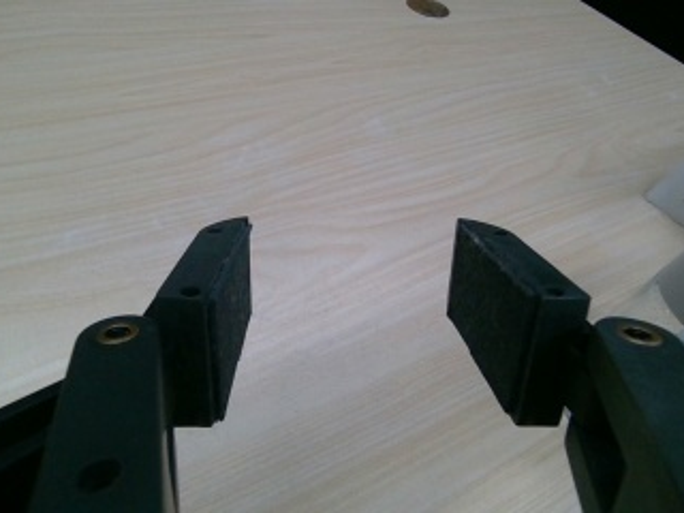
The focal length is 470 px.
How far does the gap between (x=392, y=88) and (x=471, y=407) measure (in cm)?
27.4

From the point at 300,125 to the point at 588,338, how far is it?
0.965 ft

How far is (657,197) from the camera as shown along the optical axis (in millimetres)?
358

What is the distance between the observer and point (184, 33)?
0.39 meters

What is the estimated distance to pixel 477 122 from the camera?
386mm

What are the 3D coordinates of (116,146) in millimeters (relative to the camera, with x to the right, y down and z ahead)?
(-145, -71, 292)

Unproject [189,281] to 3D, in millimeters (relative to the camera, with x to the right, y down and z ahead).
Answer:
(-28, 4, 82)

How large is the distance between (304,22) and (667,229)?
35.4 cm

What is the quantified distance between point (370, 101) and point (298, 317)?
0.701 ft

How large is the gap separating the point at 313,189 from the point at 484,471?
186 mm

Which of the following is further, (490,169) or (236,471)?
(490,169)

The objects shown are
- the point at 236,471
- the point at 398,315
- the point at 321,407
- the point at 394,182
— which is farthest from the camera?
the point at 394,182

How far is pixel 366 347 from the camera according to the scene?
0.24 m

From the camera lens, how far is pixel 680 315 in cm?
18.9

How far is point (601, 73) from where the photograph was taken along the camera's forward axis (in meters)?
0.49

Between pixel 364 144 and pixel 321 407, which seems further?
pixel 364 144

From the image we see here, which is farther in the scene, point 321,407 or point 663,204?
point 663,204

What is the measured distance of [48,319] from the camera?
213 millimetres

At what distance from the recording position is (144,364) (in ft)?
0.21

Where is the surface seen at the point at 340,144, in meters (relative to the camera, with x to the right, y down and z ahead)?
(-0.001, -0.081, 0.336)

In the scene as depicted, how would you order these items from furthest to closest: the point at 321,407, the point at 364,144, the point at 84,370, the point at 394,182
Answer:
the point at 364,144 → the point at 394,182 → the point at 321,407 → the point at 84,370

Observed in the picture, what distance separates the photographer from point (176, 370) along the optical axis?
0.263ft

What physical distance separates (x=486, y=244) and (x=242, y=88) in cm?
30.5
